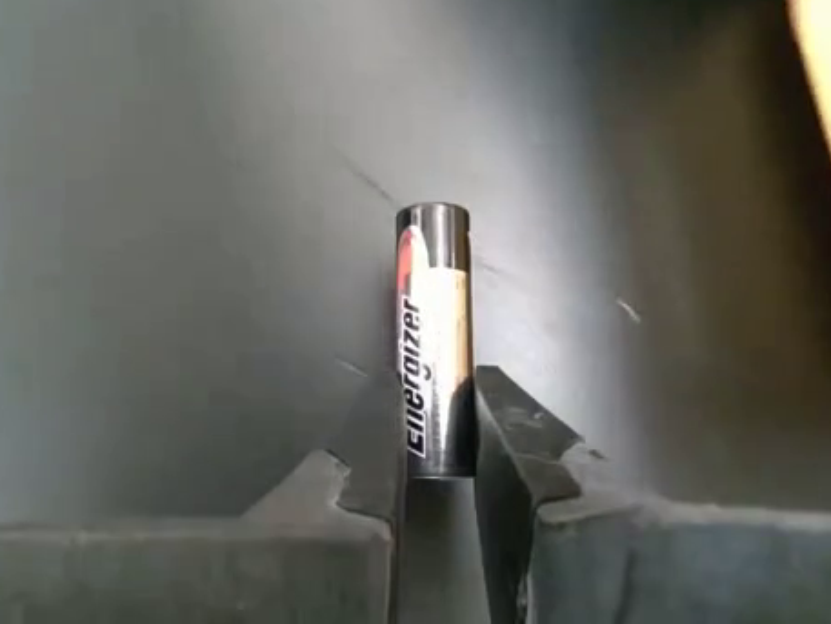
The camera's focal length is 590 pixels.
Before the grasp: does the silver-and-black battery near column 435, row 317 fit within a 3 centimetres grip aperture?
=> yes
